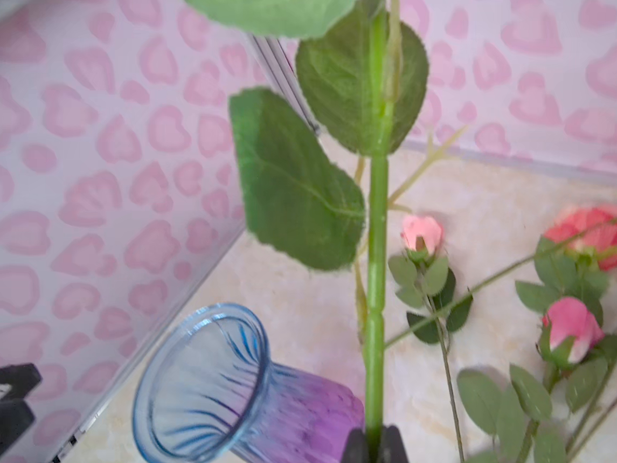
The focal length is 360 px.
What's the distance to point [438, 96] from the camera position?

About 540mm.

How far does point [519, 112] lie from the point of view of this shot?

About 465mm.

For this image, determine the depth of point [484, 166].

About 518mm.

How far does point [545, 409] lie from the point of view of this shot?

About 309mm.

